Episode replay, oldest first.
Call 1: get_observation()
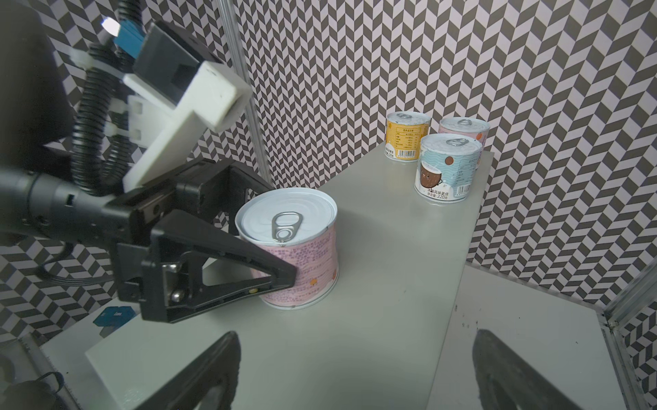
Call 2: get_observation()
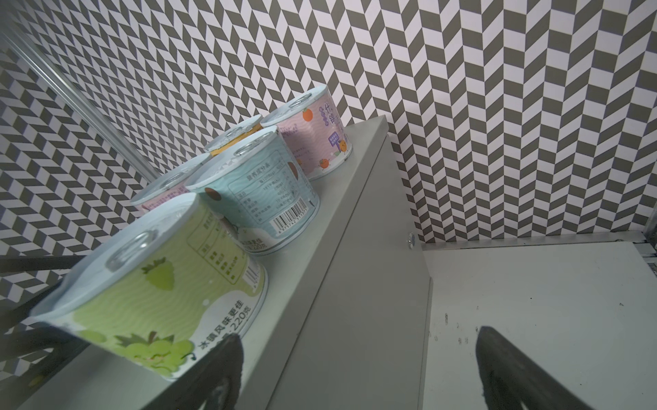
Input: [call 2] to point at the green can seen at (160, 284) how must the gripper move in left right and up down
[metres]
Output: Roughly 0.073 m to the left and 0.022 m up.
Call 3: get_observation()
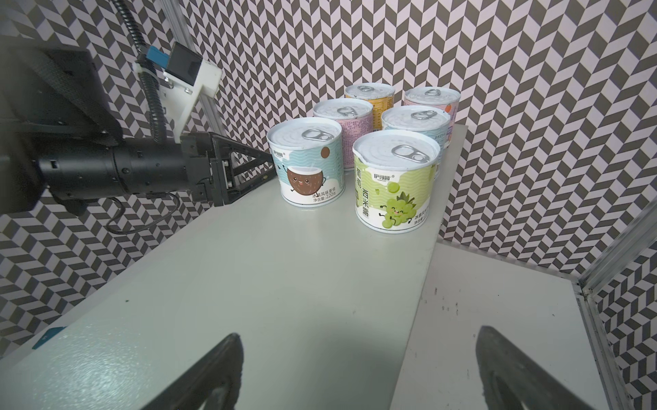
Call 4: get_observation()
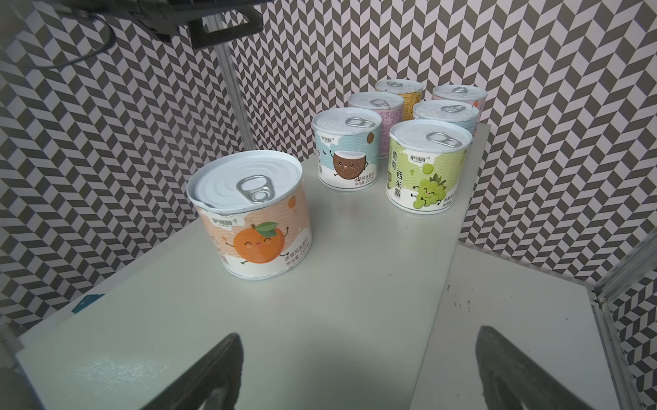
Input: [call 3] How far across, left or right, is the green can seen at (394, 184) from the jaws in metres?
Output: Something like 0.042 m to the right.
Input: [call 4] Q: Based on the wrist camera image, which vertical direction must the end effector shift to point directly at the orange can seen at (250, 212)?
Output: Needs to go up.
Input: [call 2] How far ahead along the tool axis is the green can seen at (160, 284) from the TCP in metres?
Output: About 0.009 m, forward only.
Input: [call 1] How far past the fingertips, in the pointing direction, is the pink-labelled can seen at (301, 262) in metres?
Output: 0.068 m.
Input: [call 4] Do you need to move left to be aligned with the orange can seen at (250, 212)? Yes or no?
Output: yes
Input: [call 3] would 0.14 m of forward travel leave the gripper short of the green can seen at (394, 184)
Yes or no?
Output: no
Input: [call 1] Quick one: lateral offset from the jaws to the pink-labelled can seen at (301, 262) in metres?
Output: Best guess: 0.030 m to the left.
